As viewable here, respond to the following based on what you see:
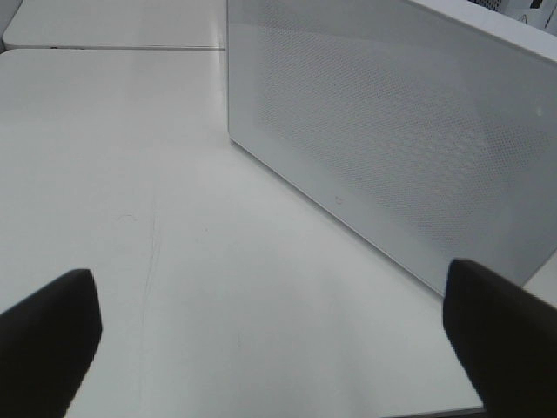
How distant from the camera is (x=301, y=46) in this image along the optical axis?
37.7cm

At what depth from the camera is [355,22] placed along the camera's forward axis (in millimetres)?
325

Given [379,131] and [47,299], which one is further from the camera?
[379,131]

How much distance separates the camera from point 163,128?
571 millimetres

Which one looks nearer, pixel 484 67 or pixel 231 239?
pixel 484 67

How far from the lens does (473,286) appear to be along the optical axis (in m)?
0.106

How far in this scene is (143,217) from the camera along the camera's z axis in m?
0.469

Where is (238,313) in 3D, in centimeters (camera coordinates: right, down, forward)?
(-3.5, 11.5, 39.9)

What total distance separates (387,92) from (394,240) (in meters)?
0.154

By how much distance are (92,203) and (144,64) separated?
28.2 centimetres

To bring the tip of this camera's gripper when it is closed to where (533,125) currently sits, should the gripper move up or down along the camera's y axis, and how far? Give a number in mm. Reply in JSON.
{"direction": "up", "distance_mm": 71}

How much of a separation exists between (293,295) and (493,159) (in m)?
0.215

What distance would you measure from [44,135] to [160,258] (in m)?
0.250

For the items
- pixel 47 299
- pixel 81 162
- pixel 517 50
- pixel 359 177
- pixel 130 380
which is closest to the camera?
pixel 47 299

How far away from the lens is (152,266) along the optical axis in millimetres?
429

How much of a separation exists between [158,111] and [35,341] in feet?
1.753

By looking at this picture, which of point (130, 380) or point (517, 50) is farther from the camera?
point (130, 380)

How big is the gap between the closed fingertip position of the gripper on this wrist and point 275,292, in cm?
30.3

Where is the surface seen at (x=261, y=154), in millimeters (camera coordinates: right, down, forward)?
(-18, -43, 515)

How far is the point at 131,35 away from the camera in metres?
0.726

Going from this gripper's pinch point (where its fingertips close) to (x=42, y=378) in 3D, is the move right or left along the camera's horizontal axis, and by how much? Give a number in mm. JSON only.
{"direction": "left", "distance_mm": 50}

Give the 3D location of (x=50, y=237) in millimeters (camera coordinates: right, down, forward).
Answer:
(-233, 49, 445)

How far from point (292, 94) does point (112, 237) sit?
236mm

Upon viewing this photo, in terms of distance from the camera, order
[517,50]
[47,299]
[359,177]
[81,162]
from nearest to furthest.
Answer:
[47,299], [517,50], [359,177], [81,162]

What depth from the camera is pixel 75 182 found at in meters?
0.498

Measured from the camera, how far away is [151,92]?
0.621 meters

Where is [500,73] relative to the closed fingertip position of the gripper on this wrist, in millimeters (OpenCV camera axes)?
(138, -103, 146)
